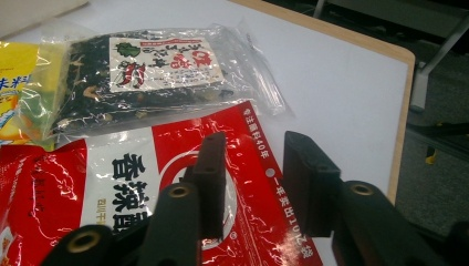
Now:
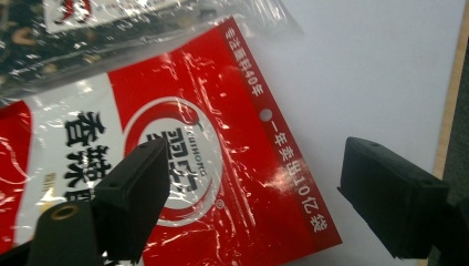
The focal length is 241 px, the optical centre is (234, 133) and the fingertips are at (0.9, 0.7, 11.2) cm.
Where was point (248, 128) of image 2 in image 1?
[256, 180]
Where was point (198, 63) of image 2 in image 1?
[221, 129]
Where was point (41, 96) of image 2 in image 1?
[97, 138]
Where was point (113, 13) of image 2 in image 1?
[160, 84]
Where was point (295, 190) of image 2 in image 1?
[290, 227]
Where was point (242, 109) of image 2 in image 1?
[253, 166]
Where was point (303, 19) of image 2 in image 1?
[296, 107]
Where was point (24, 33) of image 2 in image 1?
[92, 90]
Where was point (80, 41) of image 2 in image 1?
[133, 101]
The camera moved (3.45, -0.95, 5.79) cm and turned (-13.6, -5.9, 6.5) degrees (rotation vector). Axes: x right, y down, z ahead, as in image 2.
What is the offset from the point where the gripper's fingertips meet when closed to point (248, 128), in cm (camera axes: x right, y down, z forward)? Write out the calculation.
Match in image 1: (256, 180)
Lens distortion: small
Corrected for the turn = (256, 180) rotated by (13.6, 5.9, -6.5) degrees = (283, 118)
Disparity in x = 283 − 248 = 35 px
Pixels from centre = 283 − 234 = 49 px
Depth = (focal length × move right − pixels from centre × move ahead) / disparity = (241 × 3.45 − 49 × 5.79) / 35 = (831.45 − 283.71) / 35 = 547.74 / 35 = 15.6 cm
Right of the camera = (x − centre x) × depth / focal length = (248 − 234) × 15.6 / 241 = 0.9 cm
Down from the camera = (y − centre y) × depth / focal length = (128 − 133) × 15.6 / 241 = -0.3 cm
Offset = (right, down, depth) − fingertips = (0.9, -0.3, 15.6) − (0.9, 0.7, 11.2) = (0.0, -1.0, 4.4) cm
If I closed now, would that point be between the fingertips? no
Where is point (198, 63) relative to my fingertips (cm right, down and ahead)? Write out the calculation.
Match in image 1: (221, 129)
Lens distortion: small
Corrected for the turn = (221, 129) rotated by (13.6, 5.9, -6.5) degrees = (242, 71)
Disparity in x = 242 − 198 = 44 px
Pixels from centre = 242 − 234 = 8 px
Depth = (focal length × move right − pixels from centre × move ahead) / disparity = (241 × 3.45 − 8 × 5.79) / 44 = (831.45 − 46.32) / 44 = 785.13 / 44 = 17.8 cm
Right of the camera = (x − centre x) × depth / focal length = (198 − 234) × 17.8 / 241 = -2.7 cm
Down from the camera = (y − centre y) × depth / focal length = (63 − 133) × 17.8 / 241 = -5.2 cm
Offset = (right, down, depth) − fingertips = (-2.7, -5.2, 17.8) − (0.9, 0.7, 11.2) = (-3.6, -5.9, 6.6) cm
If I closed now, would that point be between the fingertips? no
